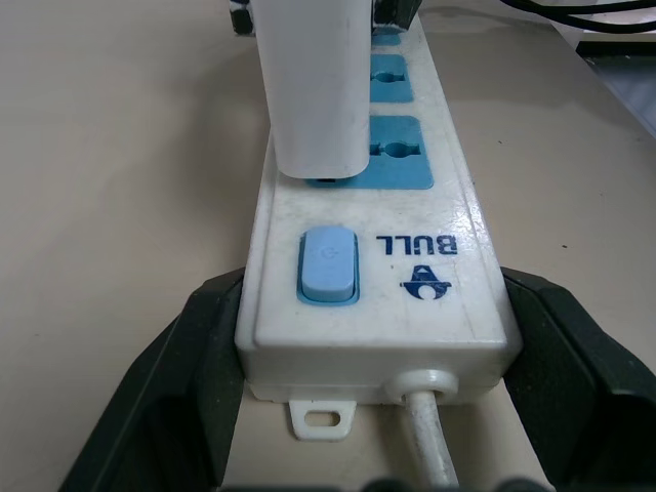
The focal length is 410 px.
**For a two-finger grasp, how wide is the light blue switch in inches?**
approximately 0.4 in

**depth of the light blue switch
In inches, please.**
approximately 3.5 in

